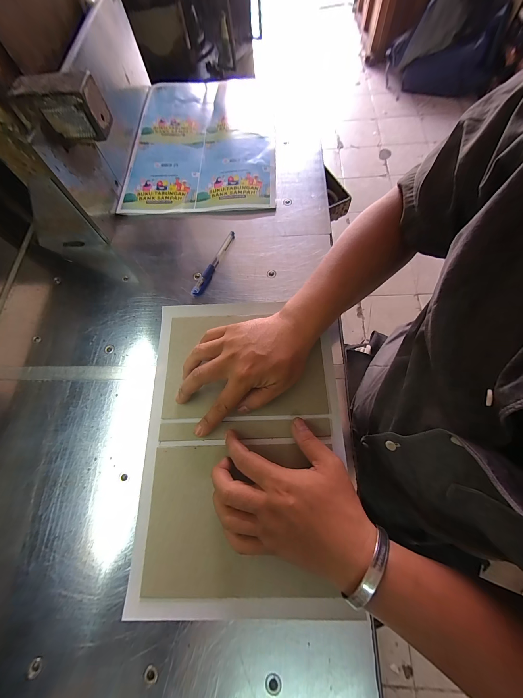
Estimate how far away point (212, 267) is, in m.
0.46
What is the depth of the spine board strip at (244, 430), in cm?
31.2
